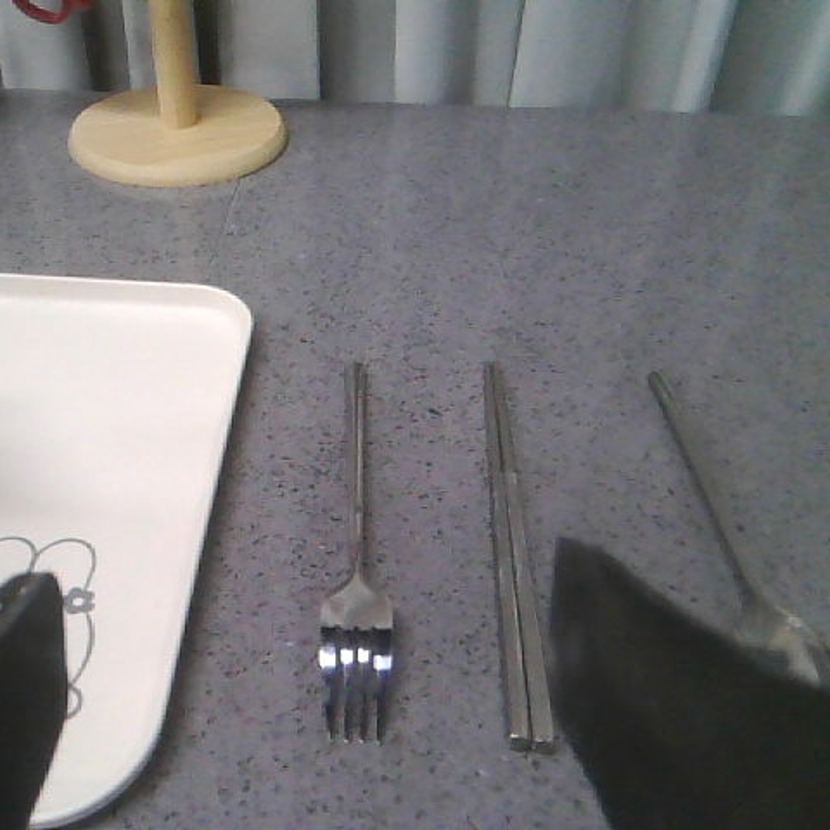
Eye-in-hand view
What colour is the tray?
The tray is white.
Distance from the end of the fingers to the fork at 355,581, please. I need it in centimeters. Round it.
19 centimetres
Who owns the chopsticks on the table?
I can't tell from the photo who owns the chopsticks.
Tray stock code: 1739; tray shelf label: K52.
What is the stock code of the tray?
1739
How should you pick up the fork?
Grip it by its handle.
